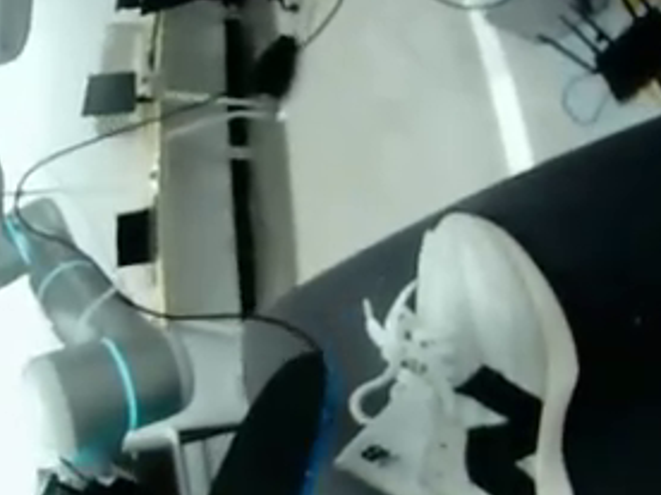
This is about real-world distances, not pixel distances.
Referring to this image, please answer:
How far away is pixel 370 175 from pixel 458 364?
1.818m

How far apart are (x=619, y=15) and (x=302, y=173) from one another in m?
2.002

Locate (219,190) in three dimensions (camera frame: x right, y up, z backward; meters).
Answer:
(-0.778, 0.418, -3.510)

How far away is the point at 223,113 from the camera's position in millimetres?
3397

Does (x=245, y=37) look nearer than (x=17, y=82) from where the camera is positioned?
No

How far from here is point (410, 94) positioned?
181.1 cm

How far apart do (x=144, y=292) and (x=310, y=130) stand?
1.448 metres

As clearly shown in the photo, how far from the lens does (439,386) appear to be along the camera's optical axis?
29.8 centimetres

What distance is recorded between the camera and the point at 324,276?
2.198 feet

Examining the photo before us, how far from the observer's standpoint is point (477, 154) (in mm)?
1477

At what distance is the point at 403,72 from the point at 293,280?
138.7cm

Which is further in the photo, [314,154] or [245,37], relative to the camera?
[245,37]

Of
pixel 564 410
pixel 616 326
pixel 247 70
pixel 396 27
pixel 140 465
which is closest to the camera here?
pixel 616 326

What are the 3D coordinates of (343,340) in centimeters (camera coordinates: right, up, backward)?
(1.6, -11.5, -61.5)

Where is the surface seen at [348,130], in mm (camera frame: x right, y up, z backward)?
(81, 535, -2260)

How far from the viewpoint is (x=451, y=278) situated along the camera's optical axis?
0.333 meters

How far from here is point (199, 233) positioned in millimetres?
3390

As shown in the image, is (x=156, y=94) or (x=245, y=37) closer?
(x=156, y=94)

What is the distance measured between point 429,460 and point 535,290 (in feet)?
0.422

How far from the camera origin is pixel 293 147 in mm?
2859

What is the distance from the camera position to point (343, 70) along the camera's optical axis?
2304mm

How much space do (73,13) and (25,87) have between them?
0.762m

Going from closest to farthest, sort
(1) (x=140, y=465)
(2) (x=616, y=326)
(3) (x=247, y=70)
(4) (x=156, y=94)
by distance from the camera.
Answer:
(2) (x=616, y=326) < (1) (x=140, y=465) < (4) (x=156, y=94) < (3) (x=247, y=70)
